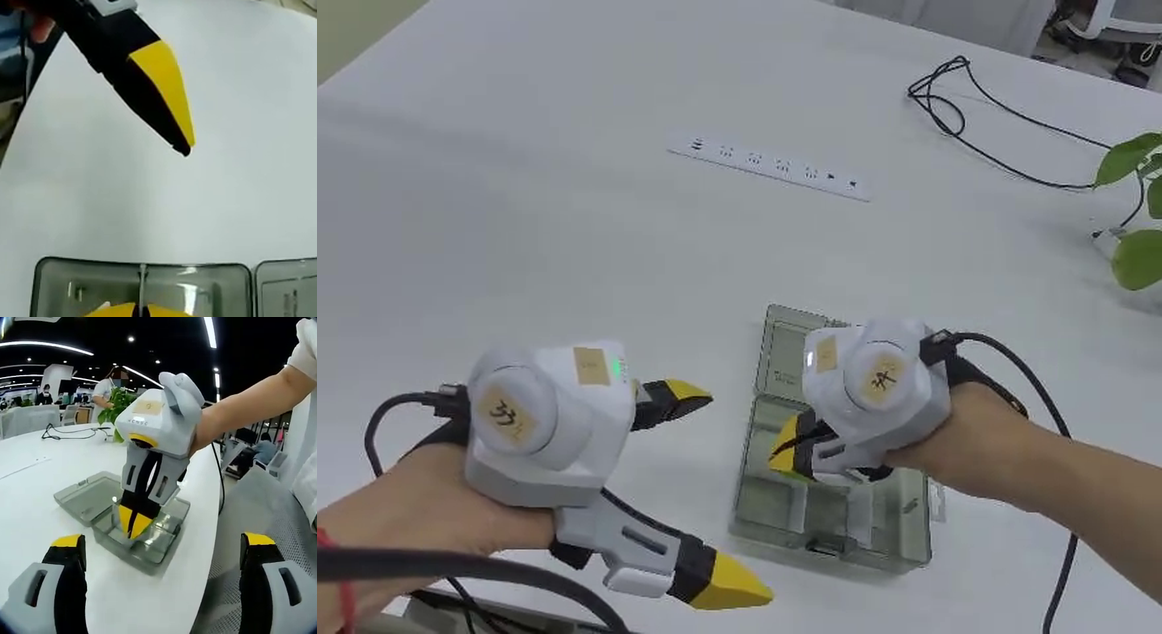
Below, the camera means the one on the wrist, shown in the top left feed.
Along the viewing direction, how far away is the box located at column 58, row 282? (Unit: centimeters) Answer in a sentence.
From where the picture was taken, the box located at column 58, row 282 is about 11.7 cm away.
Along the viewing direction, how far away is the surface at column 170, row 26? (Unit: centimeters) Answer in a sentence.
From where the picture was taken, the surface at column 170, row 26 is about 36.8 cm away.
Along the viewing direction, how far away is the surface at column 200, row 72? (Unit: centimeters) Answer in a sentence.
From where the picture was taken, the surface at column 200, row 72 is about 28.9 cm away.
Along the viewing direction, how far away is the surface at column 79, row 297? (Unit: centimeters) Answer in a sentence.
From where the picture was taken, the surface at column 79, row 297 is about 14.1 cm away.
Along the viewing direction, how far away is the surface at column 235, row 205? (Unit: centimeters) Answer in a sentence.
From where the picture was taken, the surface at column 235, row 205 is about 18.9 cm away.
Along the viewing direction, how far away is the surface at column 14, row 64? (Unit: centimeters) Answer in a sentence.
From where the picture was taken, the surface at column 14, row 64 is about 70.0 cm away.
